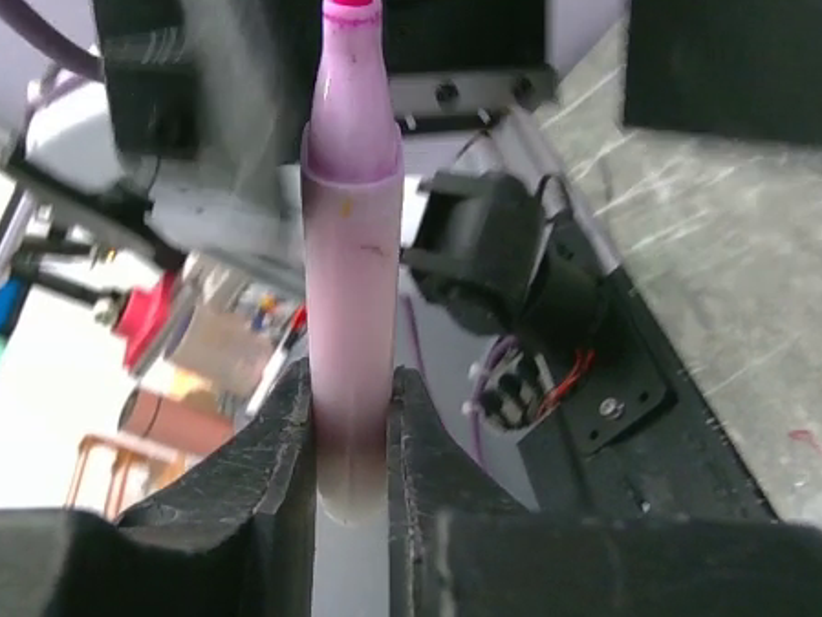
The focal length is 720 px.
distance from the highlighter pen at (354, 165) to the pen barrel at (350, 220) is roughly 0.8 centimeters
